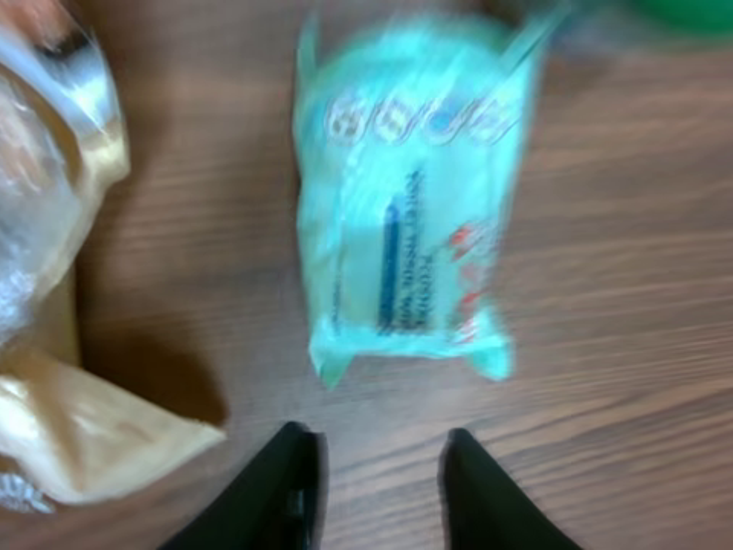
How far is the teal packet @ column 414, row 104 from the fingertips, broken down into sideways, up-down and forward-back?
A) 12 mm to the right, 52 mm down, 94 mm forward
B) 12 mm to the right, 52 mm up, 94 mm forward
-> B
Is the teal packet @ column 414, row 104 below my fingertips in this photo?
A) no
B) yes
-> A
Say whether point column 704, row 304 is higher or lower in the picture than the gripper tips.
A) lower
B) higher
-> B
